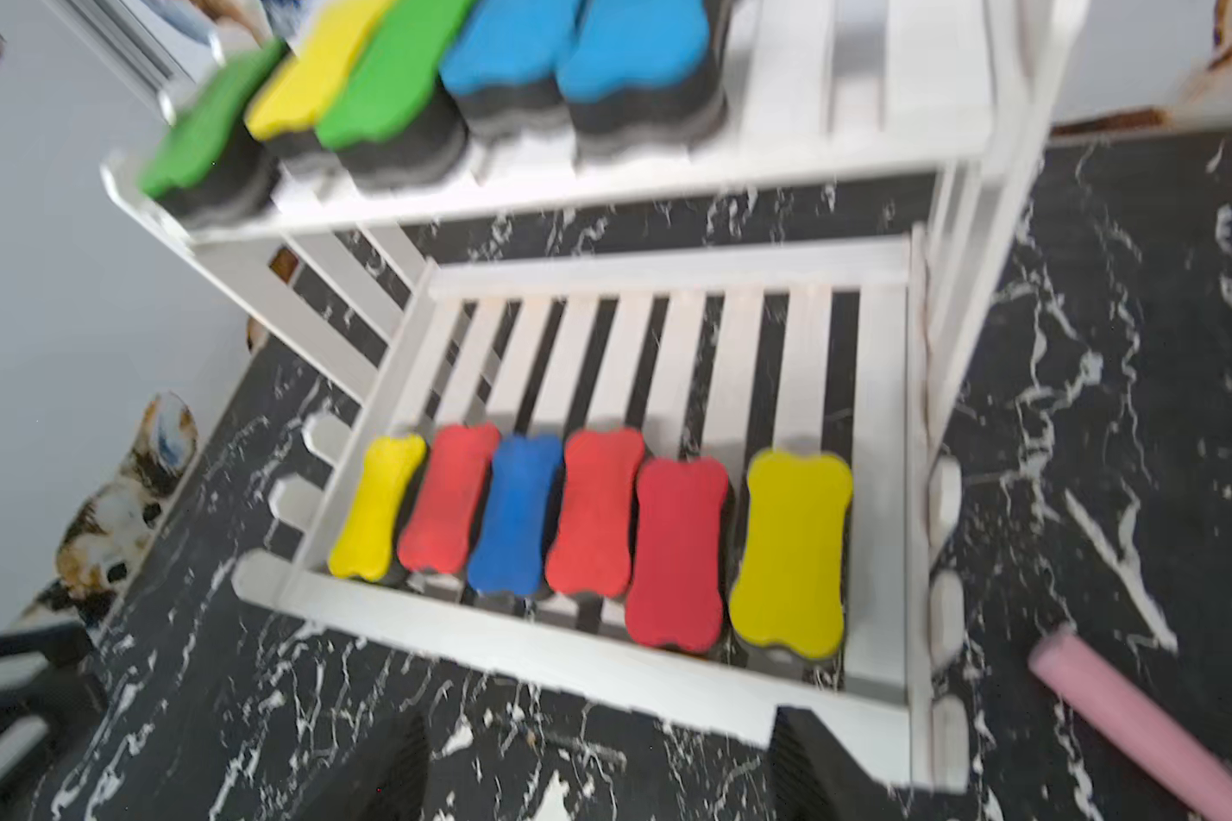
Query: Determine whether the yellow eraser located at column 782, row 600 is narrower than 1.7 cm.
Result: No
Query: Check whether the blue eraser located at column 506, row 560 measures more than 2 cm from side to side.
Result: Yes
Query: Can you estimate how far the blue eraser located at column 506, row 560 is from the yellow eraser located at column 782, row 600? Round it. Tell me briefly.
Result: About 11 cm.
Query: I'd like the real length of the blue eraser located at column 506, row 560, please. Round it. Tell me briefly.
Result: 7 cm end to end.
